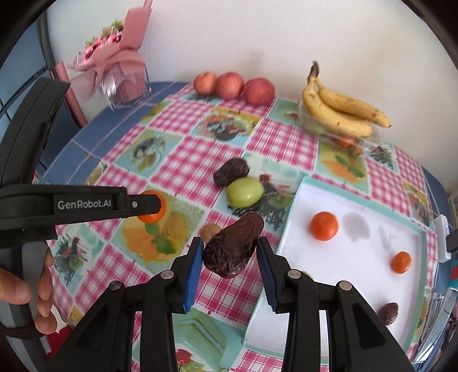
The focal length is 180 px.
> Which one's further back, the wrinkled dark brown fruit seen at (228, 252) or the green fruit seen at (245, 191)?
the green fruit
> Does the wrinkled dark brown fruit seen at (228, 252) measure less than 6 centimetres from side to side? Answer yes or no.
yes
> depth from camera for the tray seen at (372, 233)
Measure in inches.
8.0 inches
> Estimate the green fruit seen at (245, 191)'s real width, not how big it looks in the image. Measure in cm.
5.0 centimetres
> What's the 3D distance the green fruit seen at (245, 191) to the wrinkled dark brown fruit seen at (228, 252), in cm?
12.3 centimetres
